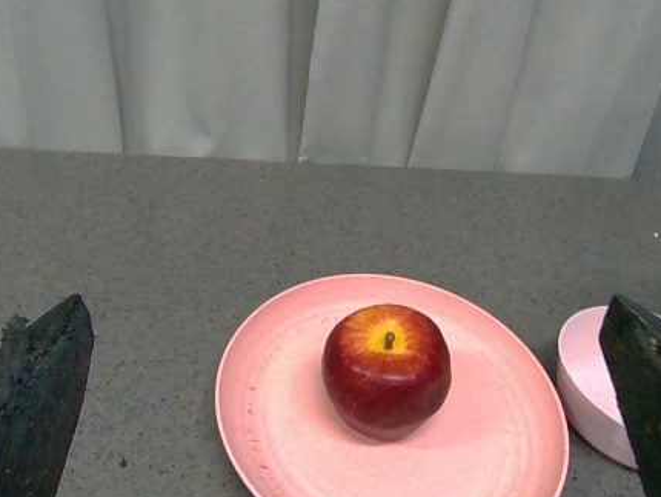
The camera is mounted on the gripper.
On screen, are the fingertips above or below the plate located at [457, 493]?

above

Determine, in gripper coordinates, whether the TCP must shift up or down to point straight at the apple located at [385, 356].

down

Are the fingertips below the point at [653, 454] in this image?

no

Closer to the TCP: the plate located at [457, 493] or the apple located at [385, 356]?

the apple

